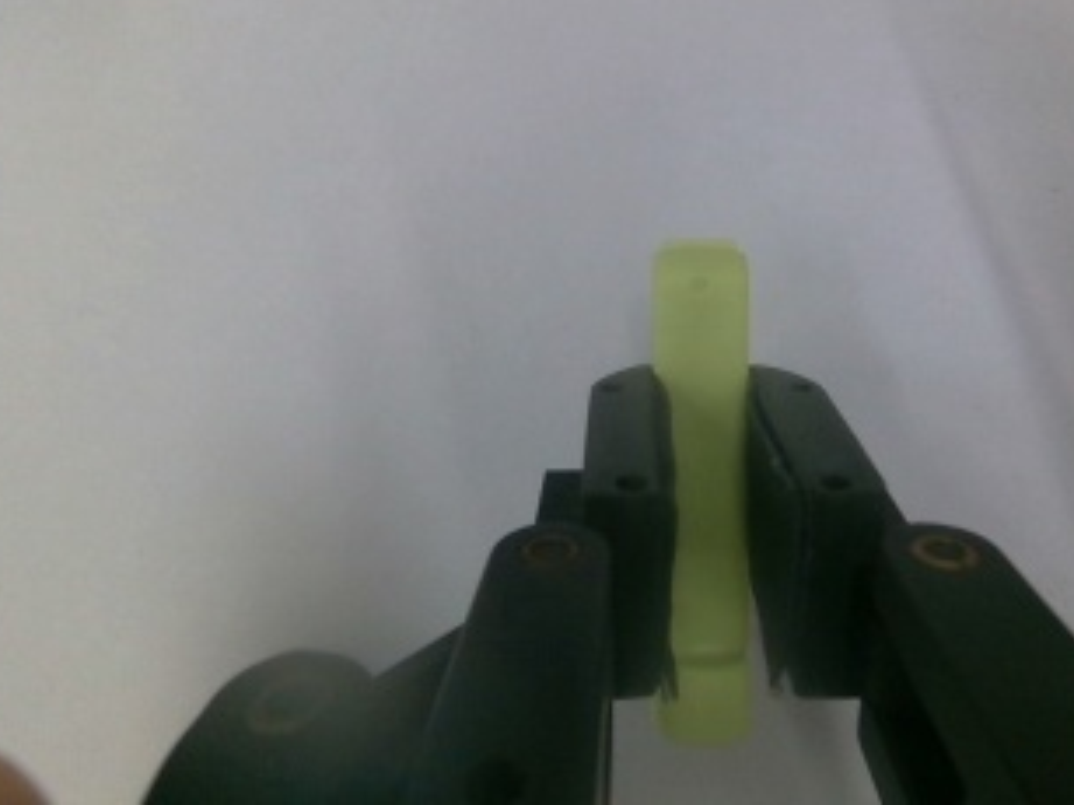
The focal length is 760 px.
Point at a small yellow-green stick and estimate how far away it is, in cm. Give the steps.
Location: (697, 267)
Edge pixels: (700, 243), (704, 743)
Size in pixels = √((704 - 700)² + (743 - 243)²) = 500 px
Real size ≈ 6.1 cm
Distance = focal length × real size / size in pixels = 760 × 6.1 / 500 = 9.3 cm
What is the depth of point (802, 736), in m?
0.117
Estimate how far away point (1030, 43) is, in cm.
13.8
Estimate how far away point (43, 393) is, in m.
0.158
